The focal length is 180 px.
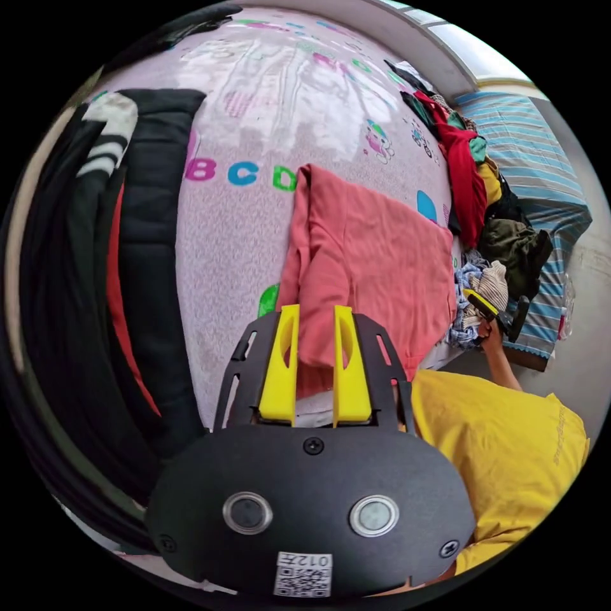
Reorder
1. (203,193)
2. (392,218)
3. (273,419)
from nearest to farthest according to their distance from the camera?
(273,419) < (203,193) < (392,218)

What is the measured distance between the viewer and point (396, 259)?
1.084 feet

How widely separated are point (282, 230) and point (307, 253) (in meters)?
0.050

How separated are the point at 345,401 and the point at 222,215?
0.248 metres

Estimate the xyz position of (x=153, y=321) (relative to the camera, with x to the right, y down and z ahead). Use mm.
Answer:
(-186, 12, 167)

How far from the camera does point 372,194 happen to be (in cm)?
27.7

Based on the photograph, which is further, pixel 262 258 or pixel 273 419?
pixel 262 258

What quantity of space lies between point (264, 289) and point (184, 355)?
144 millimetres

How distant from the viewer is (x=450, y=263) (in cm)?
44.6

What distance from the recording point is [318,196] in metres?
0.234

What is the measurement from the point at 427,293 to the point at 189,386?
542mm

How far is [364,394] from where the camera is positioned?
0.068m

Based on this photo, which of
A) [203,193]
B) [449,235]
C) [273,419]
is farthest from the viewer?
[449,235]

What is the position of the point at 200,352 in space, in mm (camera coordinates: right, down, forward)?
(-151, 58, 223)

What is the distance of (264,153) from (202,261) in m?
0.186

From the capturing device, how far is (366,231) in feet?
0.926

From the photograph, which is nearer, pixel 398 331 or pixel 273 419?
pixel 273 419

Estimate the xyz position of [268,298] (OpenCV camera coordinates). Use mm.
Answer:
(-54, -17, 245)

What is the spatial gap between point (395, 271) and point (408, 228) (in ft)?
0.354

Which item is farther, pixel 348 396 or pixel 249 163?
pixel 249 163

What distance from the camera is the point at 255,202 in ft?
0.697

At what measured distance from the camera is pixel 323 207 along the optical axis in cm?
23.8

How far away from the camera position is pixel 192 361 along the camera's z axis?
0.730 ft
